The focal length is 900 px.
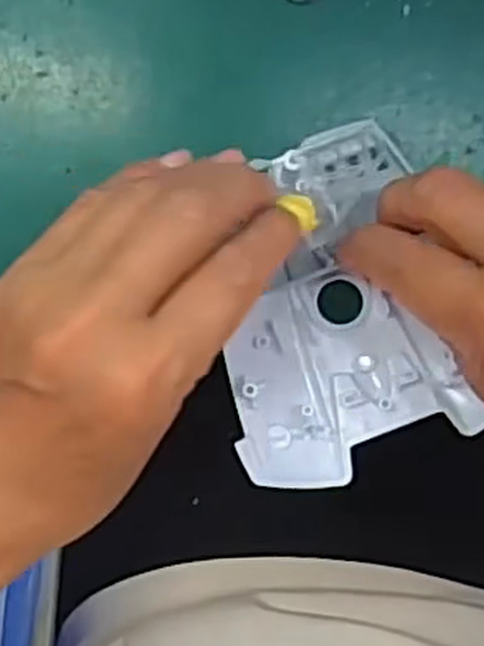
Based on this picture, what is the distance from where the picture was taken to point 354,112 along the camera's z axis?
1.074 ft

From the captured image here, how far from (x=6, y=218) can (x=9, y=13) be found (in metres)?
0.07

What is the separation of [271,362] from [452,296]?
3.22 inches

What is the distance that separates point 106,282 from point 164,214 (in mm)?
24

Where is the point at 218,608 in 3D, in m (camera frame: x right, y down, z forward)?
(-0.012, 0.136, 0.435)

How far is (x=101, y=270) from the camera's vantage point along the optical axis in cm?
23.5

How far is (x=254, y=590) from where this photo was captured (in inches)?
17.17

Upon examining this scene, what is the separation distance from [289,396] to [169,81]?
12.0cm

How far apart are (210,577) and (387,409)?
6.90 inches

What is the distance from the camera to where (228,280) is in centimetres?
24.4

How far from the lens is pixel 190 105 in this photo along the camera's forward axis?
1.058 ft

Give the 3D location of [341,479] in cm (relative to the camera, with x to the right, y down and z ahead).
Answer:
(3.3, 5.4, 31.7)

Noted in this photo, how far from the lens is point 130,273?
0.23 m

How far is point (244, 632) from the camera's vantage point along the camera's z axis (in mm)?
422

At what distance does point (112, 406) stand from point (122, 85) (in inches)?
5.47

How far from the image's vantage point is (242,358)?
12.40 inches

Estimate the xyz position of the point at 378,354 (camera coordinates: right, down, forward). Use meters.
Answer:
(0.047, 0.011, 0.324)

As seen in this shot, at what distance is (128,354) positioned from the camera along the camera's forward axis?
0.748ft
